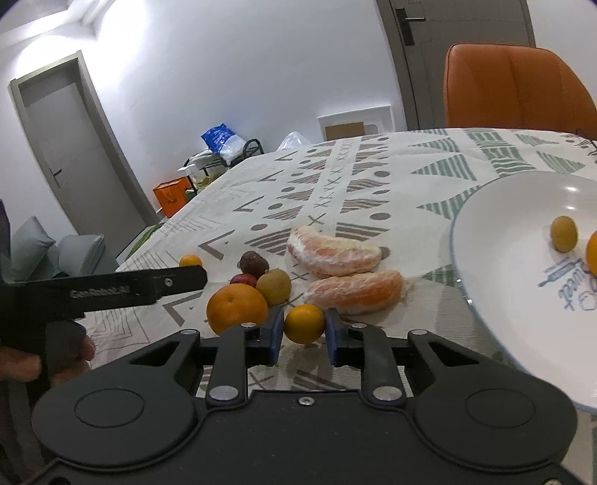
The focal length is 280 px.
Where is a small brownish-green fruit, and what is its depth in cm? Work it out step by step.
Pixel: (274, 285)
Endpoints: (265, 273), (286, 300)
Span in pixels = √((286 - 265)² + (300 - 273)²) = 34 px
Physical span ≈ 2.5 cm
Depth = focal length · physical span / span in pixels = 280 · 2.5 / 34 = 20.6 cm
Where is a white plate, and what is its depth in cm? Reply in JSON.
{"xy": [533, 295], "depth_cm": 13.3}
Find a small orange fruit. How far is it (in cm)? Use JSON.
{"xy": [189, 258], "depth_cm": 26.7}
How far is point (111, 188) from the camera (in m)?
2.136
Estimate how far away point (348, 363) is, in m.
0.093
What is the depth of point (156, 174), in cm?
238.6
